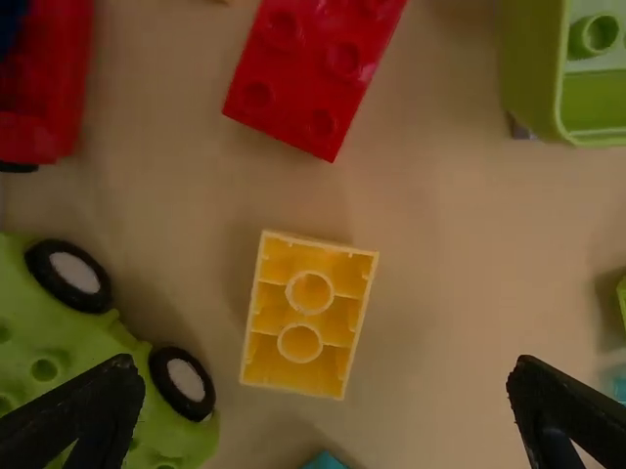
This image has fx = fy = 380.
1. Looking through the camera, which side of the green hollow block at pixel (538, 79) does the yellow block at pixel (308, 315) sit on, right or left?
left
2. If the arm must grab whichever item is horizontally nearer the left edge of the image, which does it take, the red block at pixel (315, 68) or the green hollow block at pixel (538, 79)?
the red block
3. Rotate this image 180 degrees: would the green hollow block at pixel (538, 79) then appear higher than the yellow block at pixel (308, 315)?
no
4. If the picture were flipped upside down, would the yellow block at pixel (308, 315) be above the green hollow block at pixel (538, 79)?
yes
